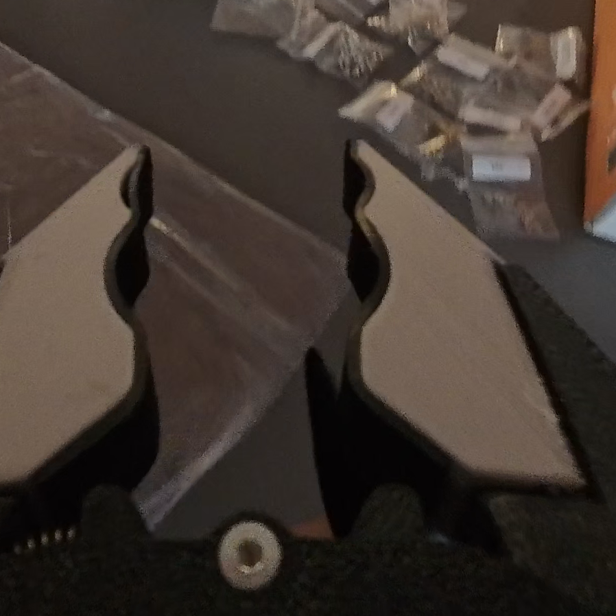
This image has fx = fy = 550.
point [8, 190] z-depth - 25.4 cm
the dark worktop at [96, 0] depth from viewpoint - 30.8 cm
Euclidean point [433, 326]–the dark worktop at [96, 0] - 33.4 cm
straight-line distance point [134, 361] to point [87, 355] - 0.7 cm
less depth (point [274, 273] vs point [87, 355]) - Point [87, 355]
